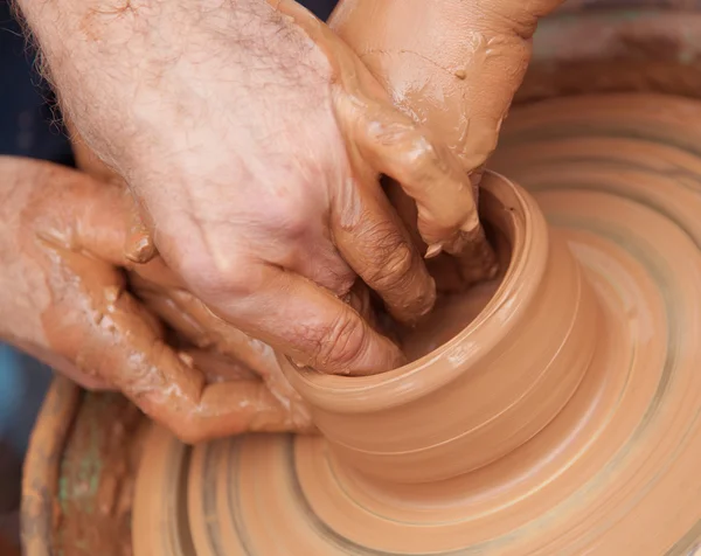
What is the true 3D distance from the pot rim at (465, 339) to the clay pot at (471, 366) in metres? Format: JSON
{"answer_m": 0.010}
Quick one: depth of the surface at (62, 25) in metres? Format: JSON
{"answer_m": 0.448}
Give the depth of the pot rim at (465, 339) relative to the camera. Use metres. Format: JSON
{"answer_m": 0.426}
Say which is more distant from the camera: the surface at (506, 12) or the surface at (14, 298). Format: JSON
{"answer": "surface at (14, 298)"}
